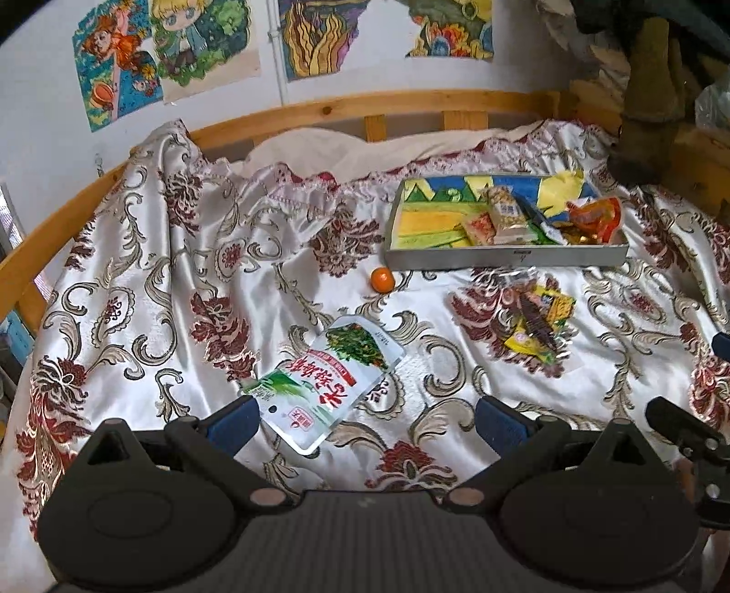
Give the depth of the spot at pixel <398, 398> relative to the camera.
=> I'd estimate 30.9 centimeters.
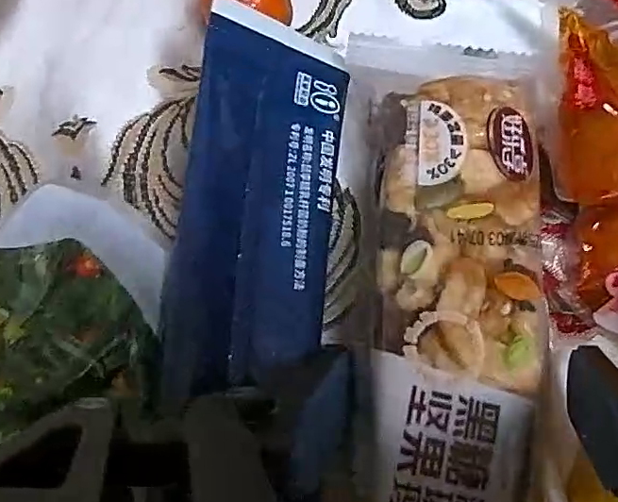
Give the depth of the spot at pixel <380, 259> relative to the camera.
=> I'd estimate 14.9 centimeters.
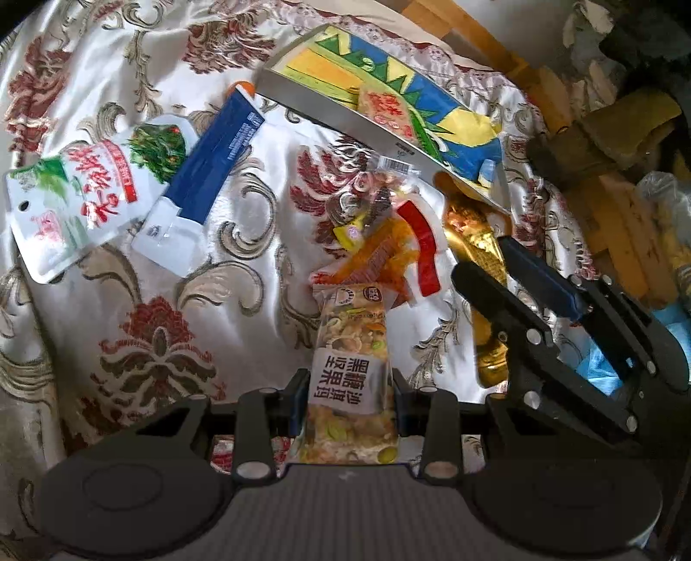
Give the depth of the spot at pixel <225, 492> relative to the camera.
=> I'd estimate 5.2 centimeters.
